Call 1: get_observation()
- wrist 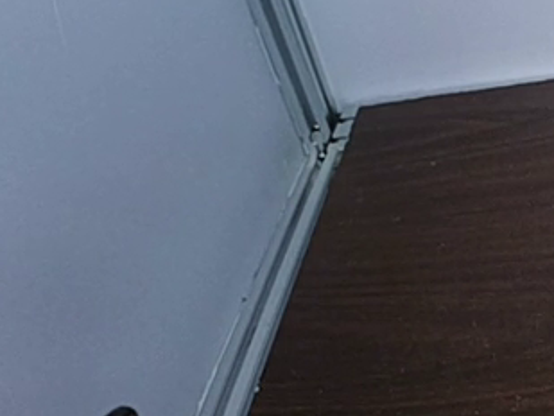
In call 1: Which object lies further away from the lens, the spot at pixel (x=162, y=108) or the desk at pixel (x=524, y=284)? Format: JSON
{"value": "spot at pixel (x=162, y=108)"}
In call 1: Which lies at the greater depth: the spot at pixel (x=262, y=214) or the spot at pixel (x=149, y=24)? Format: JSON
{"value": "spot at pixel (x=262, y=214)"}
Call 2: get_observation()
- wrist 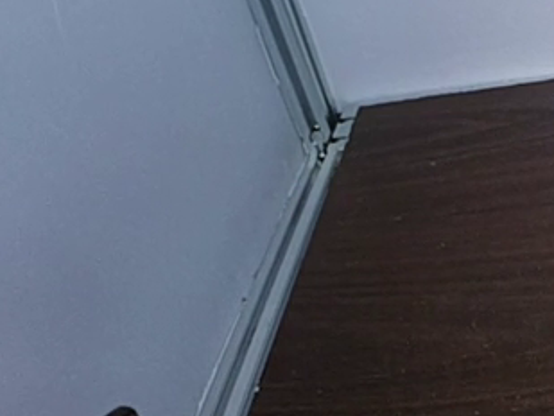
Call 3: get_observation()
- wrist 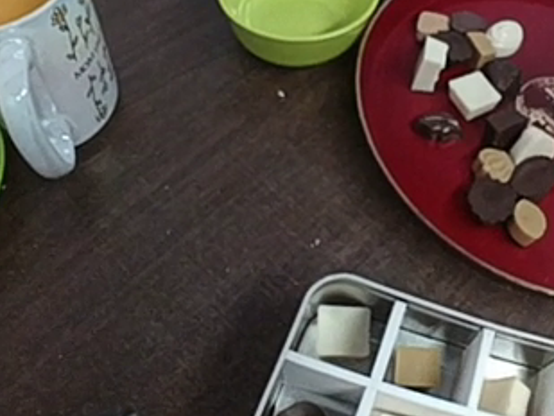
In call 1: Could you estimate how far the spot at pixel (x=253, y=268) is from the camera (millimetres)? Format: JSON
{"value_mm": 410}
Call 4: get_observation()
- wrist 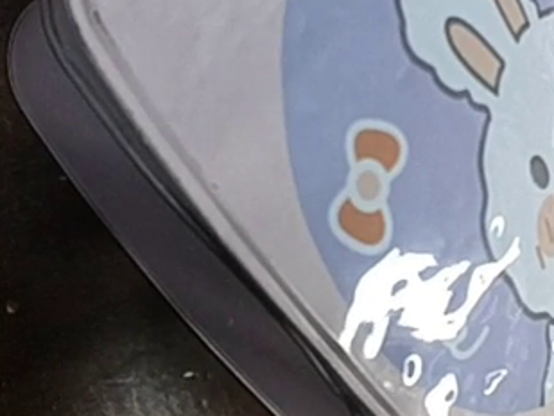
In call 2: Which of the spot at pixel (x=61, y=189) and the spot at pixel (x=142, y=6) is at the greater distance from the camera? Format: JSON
{"value": "spot at pixel (x=142, y=6)"}
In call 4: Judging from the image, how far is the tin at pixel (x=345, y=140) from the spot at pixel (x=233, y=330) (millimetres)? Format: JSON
{"value_mm": 48}
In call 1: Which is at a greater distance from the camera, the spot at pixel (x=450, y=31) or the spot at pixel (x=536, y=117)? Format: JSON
{"value": "spot at pixel (x=450, y=31)"}
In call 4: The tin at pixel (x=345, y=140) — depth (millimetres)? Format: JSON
{"value_mm": 107}
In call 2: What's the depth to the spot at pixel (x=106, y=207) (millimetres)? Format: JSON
{"value_mm": 295}
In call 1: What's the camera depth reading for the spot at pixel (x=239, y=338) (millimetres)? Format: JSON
{"value_mm": 354}
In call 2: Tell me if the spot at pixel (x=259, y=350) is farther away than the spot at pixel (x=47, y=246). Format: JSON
{"value": true}
